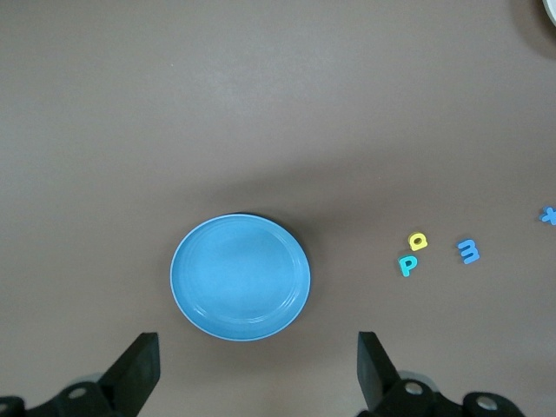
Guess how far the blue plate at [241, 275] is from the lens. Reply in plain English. The estimated depth of the blue plate at [241, 275] from the camera is 49.4 cm.
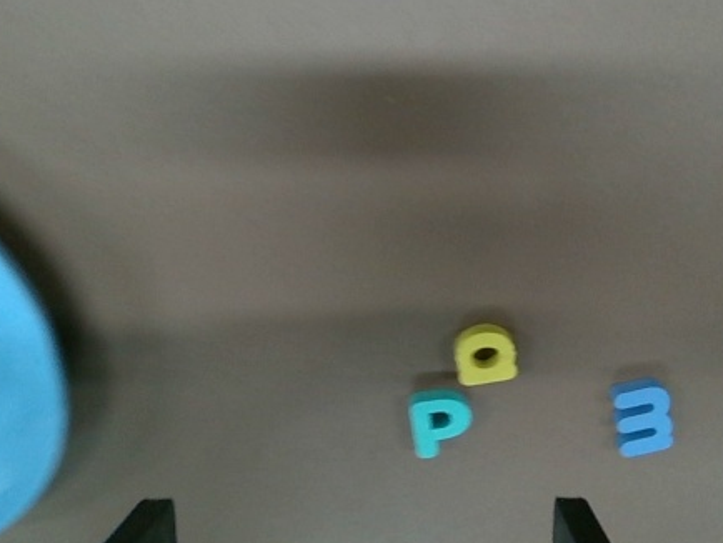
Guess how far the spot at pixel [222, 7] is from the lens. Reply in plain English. The estimated depth of the spot at pixel [222, 7] from the camera is 21.6 cm.
